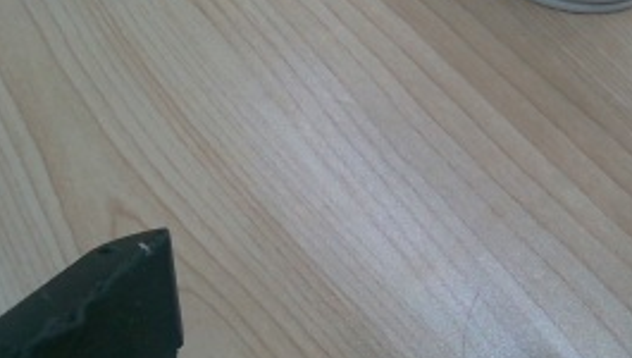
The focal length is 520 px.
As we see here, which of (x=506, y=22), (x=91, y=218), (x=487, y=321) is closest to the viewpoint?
(x=487, y=321)

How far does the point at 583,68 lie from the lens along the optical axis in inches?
6.44

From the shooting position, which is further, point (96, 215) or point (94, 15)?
point (94, 15)

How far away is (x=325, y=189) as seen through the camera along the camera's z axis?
0.150 metres

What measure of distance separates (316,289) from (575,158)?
0.086 metres

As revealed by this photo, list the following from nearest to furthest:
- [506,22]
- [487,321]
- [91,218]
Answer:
[487,321] < [91,218] < [506,22]

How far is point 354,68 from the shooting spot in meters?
0.172

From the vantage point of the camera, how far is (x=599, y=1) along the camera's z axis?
0.558ft

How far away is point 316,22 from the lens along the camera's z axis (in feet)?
0.604

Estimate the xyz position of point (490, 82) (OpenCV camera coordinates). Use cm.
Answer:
(5.7, -3.1, 16.4)

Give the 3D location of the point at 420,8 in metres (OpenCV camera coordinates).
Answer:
(0.037, -0.060, 0.183)

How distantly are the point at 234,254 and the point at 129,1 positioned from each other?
10.8 cm

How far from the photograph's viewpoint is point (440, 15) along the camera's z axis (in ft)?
0.593

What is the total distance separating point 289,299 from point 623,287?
88 millimetres

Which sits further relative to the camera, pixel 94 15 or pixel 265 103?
pixel 94 15

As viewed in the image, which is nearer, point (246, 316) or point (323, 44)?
point (246, 316)

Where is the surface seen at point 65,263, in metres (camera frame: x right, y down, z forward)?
(-0.066, 0.023, 0.147)

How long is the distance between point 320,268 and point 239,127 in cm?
5.3

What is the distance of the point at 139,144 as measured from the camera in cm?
16.5

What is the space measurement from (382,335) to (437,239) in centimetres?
3.0

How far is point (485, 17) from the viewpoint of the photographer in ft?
0.586

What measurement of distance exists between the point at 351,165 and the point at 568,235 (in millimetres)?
65

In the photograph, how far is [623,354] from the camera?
0.387 ft
